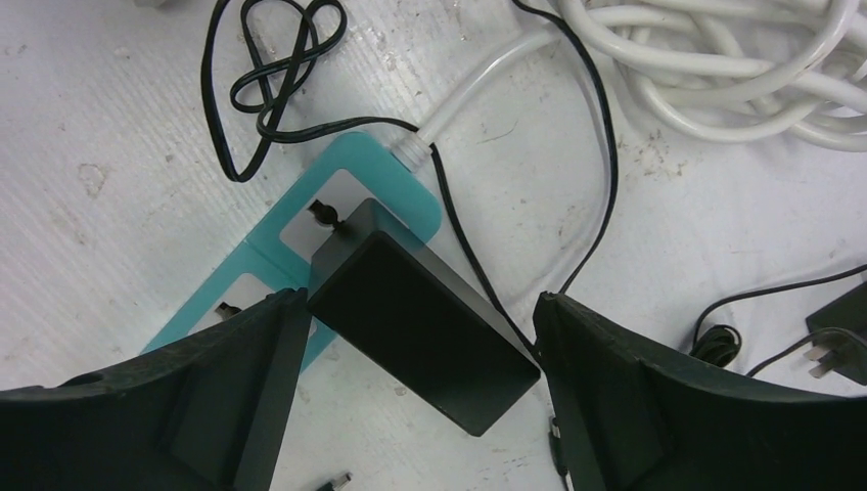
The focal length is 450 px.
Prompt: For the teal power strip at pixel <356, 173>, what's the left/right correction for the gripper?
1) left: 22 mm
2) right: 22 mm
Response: 1

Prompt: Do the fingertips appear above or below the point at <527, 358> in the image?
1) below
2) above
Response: 2

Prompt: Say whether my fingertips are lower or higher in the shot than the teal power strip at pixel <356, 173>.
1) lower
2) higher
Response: 1

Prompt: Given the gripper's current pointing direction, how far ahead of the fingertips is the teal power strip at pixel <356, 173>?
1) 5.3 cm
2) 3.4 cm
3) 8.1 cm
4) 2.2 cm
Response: 2

